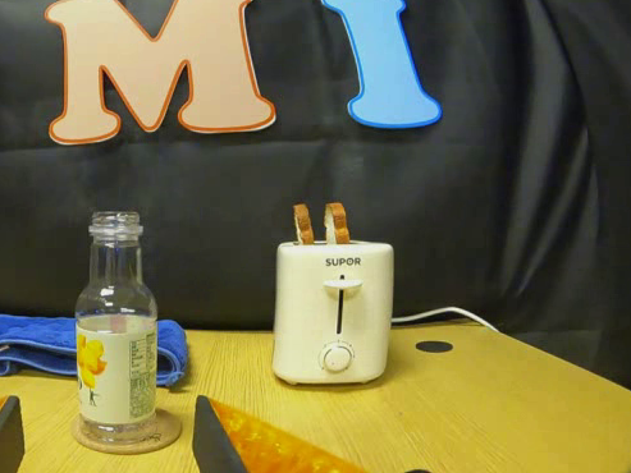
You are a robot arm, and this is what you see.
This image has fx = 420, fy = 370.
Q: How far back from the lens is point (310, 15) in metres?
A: 0.621 m.
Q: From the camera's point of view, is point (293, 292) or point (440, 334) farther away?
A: Point (440, 334).
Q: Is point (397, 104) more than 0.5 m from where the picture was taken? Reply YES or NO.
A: YES.
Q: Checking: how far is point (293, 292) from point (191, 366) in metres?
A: 0.178 m.
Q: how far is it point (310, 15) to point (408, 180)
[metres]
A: 0.347 m.
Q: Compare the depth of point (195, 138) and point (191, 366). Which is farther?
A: Point (195, 138).
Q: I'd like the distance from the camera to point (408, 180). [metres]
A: 0.656 m.
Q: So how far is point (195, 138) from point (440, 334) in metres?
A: 0.528 m.
